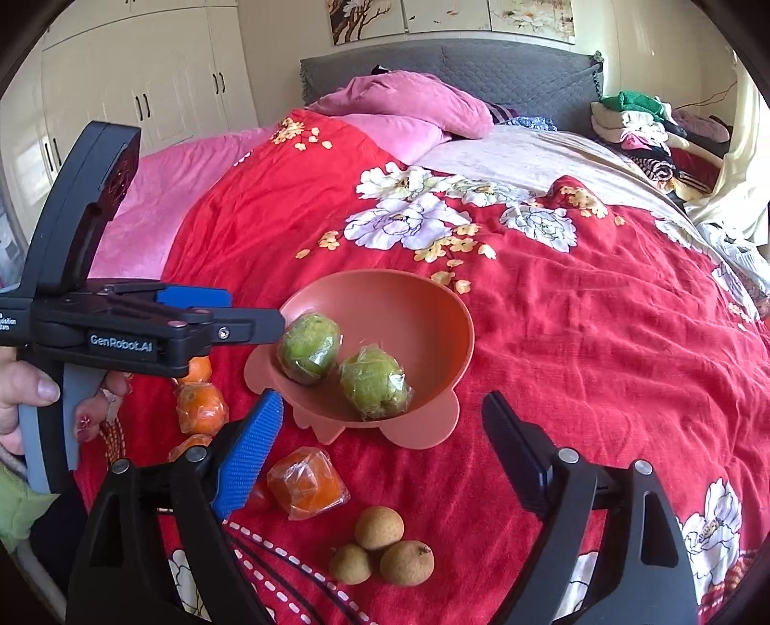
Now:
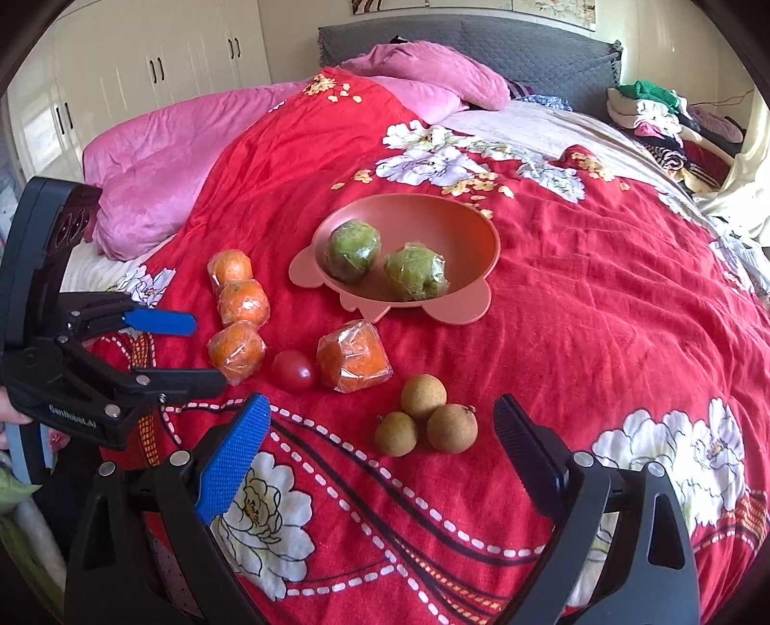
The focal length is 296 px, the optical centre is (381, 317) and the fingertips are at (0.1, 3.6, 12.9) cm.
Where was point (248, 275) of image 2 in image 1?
[205, 375]
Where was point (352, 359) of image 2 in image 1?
[300, 497]
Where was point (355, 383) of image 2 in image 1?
[307, 514]
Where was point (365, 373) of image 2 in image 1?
[316, 507]
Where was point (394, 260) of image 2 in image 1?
[347, 374]
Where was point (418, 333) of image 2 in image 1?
[378, 454]
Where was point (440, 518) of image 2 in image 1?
out of view
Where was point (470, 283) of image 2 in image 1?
[434, 398]
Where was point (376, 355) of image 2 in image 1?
[328, 487]
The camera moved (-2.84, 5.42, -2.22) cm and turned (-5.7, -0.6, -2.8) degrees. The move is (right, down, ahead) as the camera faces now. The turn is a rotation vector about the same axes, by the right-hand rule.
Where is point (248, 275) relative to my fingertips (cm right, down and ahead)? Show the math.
Same point in image 1: (205, 375)
Lens distortion: too large to triangulate
Depth: about 23.6 cm
Right of the camera: about -11.5 cm
Down from the camera: about -3.6 cm
From the fingertips = (right, down, depth) - fingertips = (-11.5, -3.6, 23.6) - (0.1, 3.6, 12.9) = (-11.6, -7.2, 10.7) cm
Between the fingers? no
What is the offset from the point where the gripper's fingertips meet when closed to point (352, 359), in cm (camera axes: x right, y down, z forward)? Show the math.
Same point in image 1: (300, 497)
Lens distortion: too large to triangulate
Depth: about 15.7 cm
Right of the camera = (x - centre x) * depth / focal length = (352 - 381) * 15.7 / 296 = -1.5 cm
Down from the camera = (y - centre y) * depth / focal length = (359 - 317) * 15.7 / 296 = 2.2 cm
From the fingertips = (right, down, depth) - fingertips = (-1.5, 2.2, 15.7) - (0.1, 3.6, 12.9) = (-1.6, -1.4, 2.8) cm
Between the fingers? no
